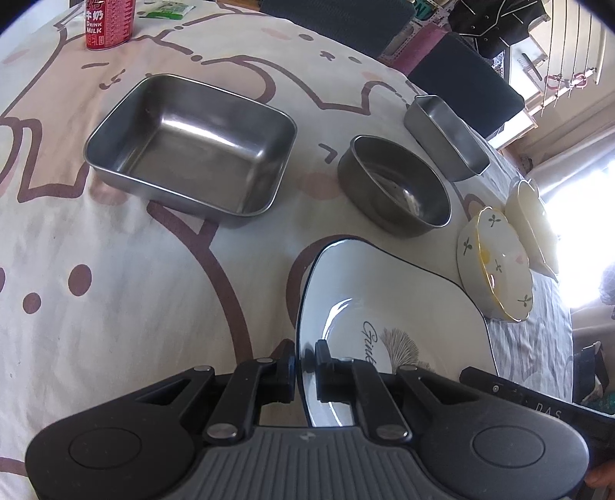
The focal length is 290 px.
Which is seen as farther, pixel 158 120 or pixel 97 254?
pixel 158 120

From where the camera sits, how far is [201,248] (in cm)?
19.4

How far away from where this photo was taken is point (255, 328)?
194 millimetres

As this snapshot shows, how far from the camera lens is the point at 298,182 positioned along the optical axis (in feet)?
0.797

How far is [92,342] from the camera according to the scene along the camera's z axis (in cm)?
14.6

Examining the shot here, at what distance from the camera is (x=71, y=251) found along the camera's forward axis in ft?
0.497

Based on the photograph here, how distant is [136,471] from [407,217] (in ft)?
0.802

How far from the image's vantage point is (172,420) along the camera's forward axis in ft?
0.198

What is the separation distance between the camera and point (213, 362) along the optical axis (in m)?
0.177

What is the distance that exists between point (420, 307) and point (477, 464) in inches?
7.17

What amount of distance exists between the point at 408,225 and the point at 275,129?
0.142 m

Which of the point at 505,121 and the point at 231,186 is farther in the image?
the point at 505,121

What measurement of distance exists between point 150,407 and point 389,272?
18.1 centimetres

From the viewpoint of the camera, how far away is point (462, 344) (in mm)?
213

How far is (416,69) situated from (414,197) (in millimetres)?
814

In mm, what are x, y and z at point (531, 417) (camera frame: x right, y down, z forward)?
(61, 37, 53)

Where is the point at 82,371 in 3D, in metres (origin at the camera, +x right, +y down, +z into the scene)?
(-0.144, 0.058, 0.137)

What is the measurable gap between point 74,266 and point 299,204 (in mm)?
185

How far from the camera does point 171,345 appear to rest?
0.553ft

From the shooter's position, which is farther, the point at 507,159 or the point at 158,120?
the point at 507,159

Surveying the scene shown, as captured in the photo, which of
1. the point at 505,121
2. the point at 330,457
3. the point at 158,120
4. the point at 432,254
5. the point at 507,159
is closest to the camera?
the point at 330,457

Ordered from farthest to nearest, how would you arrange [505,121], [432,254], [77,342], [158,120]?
[505,121]
[432,254]
[158,120]
[77,342]

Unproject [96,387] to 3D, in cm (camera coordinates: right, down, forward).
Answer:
(-13.4, 6.8, 13.9)
